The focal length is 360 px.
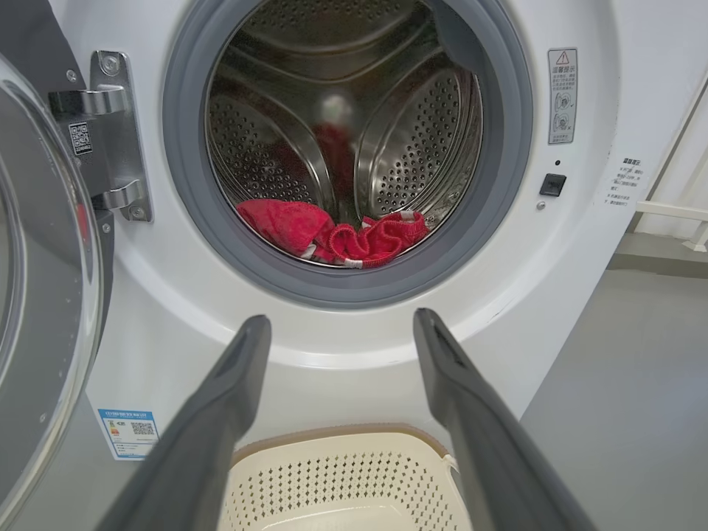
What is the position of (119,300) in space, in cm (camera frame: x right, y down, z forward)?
(-21.9, 3.3, 33.3)

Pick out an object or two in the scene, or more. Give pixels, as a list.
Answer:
- drum (411, 125)

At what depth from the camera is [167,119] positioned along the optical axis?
0.272m

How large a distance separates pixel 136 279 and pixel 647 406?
2.948ft

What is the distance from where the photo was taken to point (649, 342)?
2.851 feet

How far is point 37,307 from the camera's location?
0.634 feet

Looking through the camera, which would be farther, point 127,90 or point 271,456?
point 271,456

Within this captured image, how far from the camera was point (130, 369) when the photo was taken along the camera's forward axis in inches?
14.91

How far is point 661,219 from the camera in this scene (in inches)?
49.86

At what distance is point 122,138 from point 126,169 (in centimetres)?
2.5

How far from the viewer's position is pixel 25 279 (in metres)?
0.192

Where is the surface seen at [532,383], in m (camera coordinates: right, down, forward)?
(0.229, 0.151, 0.461)

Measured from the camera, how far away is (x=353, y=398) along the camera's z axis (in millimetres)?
437

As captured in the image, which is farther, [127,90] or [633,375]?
[633,375]

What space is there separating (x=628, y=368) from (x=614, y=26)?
77.8cm

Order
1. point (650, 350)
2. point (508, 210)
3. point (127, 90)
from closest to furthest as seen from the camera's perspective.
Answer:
point (127, 90) < point (508, 210) < point (650, 350)

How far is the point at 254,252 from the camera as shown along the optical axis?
351mm

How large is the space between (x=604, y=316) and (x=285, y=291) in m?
0.947
